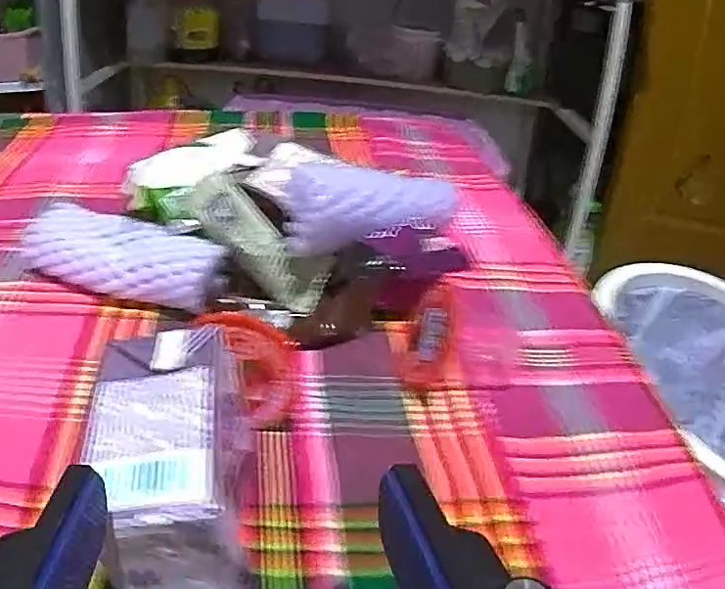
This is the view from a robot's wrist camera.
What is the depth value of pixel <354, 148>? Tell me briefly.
About 0.500 m.
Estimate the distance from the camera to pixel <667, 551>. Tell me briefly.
Approximately 0.195 m.
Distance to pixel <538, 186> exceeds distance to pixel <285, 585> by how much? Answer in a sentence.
It's 1.303 m farther away.
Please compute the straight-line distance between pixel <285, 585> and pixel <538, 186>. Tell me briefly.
About 1.432 m, straight-line.
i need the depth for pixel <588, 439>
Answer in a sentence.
The camera is 0.242 m from pixel <588, 439>.
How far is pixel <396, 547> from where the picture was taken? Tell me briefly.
Approximately 0.104 m.
